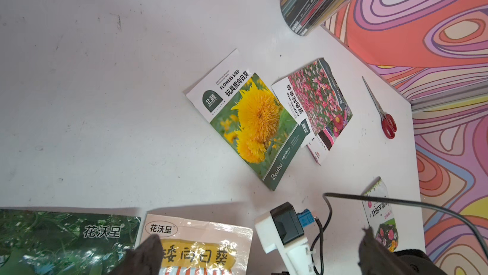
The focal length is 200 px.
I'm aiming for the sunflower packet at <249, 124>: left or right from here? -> My answer: left.
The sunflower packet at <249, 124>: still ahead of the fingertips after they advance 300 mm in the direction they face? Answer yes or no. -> No
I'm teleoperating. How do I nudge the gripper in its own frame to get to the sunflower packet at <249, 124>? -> You'd move 12 mm to the left, 32 mm down and 201 mm forward.
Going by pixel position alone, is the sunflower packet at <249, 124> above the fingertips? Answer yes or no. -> Yes.
